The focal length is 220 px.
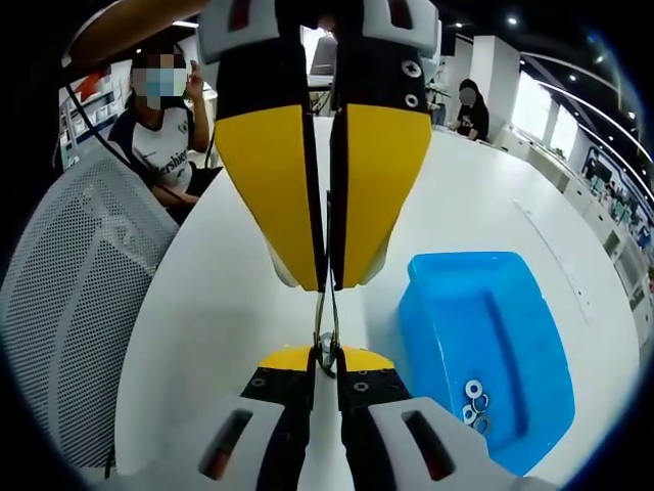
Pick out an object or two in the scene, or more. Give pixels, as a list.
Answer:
- tweezers (325, 318)

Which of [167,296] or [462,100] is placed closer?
[167,296]

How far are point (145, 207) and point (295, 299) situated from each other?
0.677 feet

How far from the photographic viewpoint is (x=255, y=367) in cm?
12.7

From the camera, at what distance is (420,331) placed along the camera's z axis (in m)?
0.118

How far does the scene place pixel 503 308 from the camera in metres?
0.148

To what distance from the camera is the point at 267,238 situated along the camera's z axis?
0.166 feet

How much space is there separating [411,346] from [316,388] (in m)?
0.070

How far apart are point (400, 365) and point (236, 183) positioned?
14.8 centimetres

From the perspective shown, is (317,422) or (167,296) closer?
(317,422)

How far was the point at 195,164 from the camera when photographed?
71.7cm

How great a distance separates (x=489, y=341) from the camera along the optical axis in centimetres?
13.5

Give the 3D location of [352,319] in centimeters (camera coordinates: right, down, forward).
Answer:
(1.7, 5.3, 15.7)

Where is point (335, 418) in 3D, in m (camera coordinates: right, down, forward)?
(0.004, 0.106, 0.106)

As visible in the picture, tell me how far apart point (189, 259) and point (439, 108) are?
264.1 centimetres

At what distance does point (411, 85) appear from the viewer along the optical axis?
38 millimetres

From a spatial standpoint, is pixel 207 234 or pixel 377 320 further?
pixel 207 234

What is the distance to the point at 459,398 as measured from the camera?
10.6 centimetres
